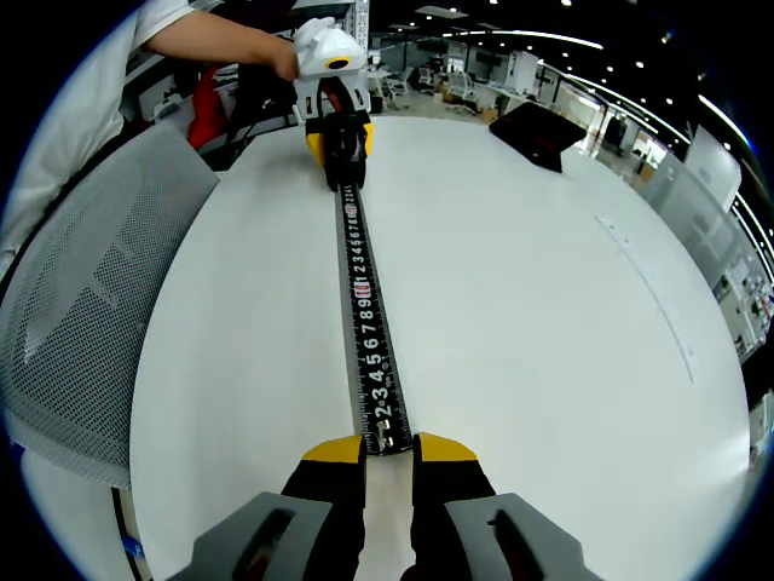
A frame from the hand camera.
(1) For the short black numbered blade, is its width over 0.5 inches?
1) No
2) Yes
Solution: 2
